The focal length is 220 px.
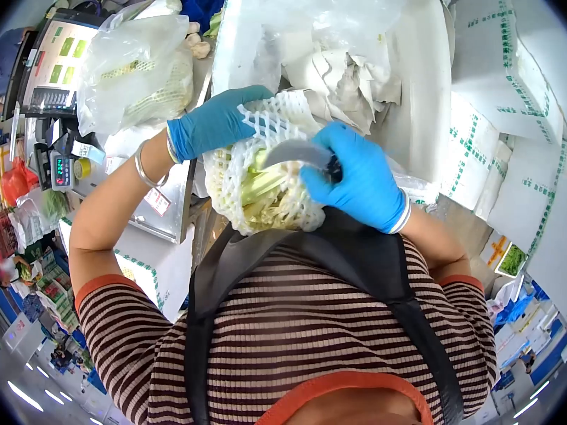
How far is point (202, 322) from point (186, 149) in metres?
0.172

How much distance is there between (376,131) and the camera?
23.31 inches

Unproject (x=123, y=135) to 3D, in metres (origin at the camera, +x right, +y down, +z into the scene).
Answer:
(-0.576, -0.274, 0.592)

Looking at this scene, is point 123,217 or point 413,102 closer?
point 123,217

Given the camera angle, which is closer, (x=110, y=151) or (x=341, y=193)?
(x=341, y=193)

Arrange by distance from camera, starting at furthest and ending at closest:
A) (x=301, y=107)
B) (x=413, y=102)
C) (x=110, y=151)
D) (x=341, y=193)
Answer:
(x=110, y=151), (x=413, y=102), (x=301, y=107), (x=341, y=193)

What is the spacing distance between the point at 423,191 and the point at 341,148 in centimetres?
26.4

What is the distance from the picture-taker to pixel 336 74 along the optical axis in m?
0.400

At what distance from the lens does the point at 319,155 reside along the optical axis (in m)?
0.195

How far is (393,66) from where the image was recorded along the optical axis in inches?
17.57

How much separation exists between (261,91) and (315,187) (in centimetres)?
14.4

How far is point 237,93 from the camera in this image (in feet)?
0.751

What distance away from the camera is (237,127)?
0.217 meters

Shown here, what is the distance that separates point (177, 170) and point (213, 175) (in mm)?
489

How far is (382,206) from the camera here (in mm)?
209

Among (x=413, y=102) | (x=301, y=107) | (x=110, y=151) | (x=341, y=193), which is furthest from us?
(x=110, y=151)

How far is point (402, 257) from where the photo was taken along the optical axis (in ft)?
0.658

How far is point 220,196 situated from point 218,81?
0.630 ft

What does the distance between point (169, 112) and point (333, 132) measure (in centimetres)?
52.0

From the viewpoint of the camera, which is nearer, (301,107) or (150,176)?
(150,176)

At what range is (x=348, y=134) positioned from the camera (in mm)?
196

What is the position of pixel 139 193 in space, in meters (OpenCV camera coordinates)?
(-0.172, -0.022, 0.219)

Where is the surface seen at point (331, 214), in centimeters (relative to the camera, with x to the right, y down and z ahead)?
(7.1, 0.3, 31.7)
